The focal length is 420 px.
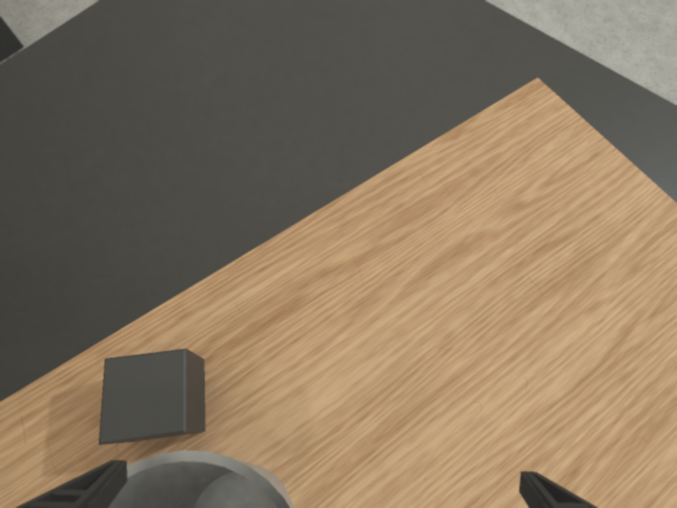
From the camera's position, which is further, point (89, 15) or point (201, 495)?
point (89, 15)

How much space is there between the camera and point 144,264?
270 millimetres

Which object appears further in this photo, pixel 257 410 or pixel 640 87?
pixel 640 87

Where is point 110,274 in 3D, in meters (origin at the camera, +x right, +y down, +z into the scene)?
(-0.144, 0.013, 0.267)

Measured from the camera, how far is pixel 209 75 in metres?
0.332

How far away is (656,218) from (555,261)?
3.46 inches

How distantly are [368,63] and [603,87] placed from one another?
0.194 metres

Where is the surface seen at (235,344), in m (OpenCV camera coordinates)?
(-0.062, 0.054, 0.253)

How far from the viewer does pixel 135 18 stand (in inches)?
13.83

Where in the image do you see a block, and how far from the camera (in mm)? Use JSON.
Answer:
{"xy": [152, 396], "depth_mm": 203}

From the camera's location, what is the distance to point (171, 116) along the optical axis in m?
0.315

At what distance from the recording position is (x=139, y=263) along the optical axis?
0.271 meters

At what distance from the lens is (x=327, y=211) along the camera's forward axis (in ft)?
0.953

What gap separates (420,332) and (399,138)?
0.481 ft

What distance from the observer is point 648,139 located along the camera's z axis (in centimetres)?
32.8

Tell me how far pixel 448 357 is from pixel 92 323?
216mm

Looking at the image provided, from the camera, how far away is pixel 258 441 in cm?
23.4

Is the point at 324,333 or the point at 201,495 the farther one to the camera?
the point at 324,333
